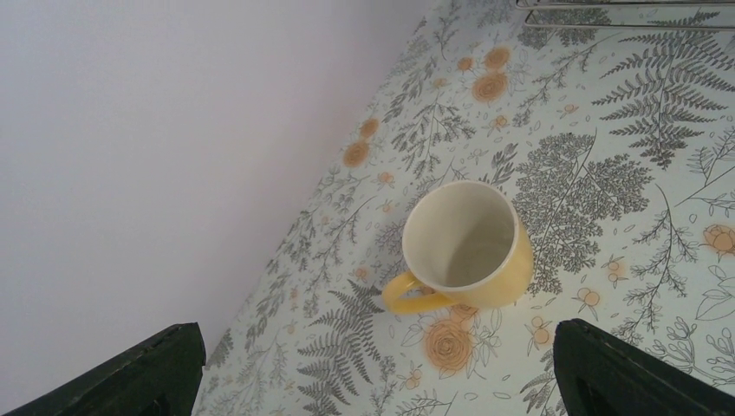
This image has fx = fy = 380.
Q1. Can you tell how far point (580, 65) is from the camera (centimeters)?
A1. 37.0 cm.

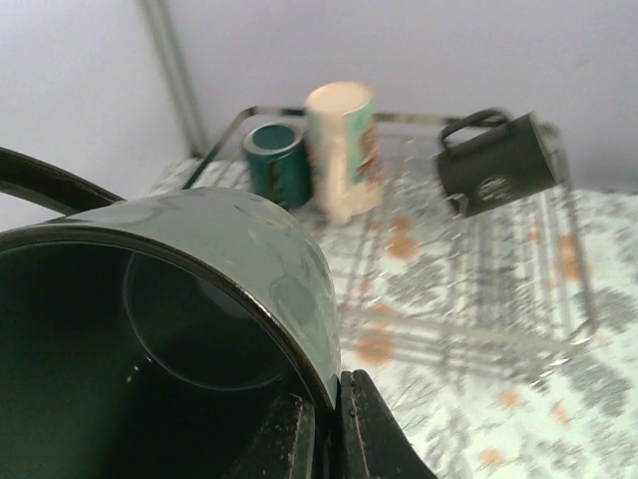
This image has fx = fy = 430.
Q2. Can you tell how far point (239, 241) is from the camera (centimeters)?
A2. 9.8 cm.

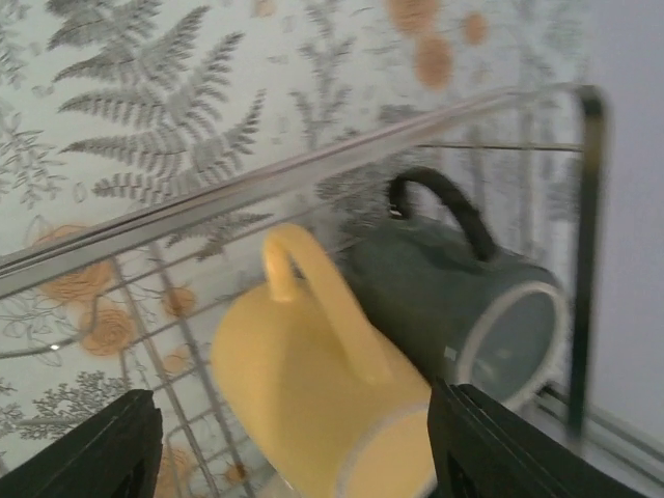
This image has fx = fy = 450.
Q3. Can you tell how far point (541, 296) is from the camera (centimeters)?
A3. 21.5 cm.

